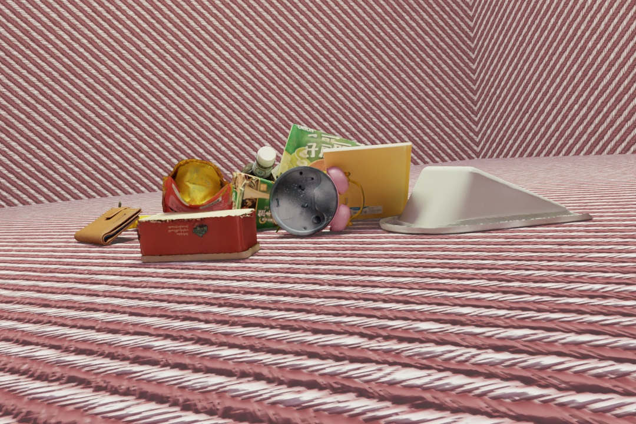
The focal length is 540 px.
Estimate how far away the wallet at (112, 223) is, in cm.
108.4
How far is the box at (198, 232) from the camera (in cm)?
80.4
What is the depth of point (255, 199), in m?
1.00
